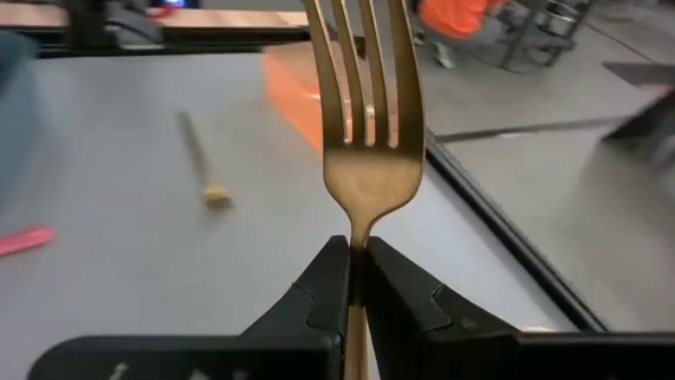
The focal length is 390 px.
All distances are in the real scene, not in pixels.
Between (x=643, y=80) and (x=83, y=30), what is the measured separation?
438.0 cm

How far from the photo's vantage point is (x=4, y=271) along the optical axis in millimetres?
285

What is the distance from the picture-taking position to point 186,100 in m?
0.49

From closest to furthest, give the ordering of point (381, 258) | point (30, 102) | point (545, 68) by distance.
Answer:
point (381, 258) < point (30, 102) < point (545, 68)

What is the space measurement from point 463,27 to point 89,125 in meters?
2.57

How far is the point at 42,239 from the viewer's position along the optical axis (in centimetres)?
30.7

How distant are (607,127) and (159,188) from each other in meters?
3.15

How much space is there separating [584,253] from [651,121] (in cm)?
124.6

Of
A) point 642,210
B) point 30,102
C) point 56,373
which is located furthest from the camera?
point 642,210

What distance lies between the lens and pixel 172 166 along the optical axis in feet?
1.32

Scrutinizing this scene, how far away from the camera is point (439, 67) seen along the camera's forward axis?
2.77 m

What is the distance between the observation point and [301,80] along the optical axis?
53.7 centimetres

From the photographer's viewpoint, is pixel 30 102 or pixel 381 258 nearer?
pixel 381 258

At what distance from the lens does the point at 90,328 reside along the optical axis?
27.2cm

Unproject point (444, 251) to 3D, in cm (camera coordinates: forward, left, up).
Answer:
(40.7, -11.2, -6.4)

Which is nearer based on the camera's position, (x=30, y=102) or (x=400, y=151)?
(x=400, y=151)

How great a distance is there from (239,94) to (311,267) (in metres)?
0.49

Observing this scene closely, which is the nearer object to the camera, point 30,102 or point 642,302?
point 30,102

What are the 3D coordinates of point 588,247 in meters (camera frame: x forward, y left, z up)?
(1.786, -1.155, -0.264)

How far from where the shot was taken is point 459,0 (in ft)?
8.01

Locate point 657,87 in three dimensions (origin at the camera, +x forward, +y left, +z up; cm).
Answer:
(345.5, -284.1, 91.0)

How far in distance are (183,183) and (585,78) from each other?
12.282ft

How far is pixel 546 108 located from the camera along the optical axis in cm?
268.9
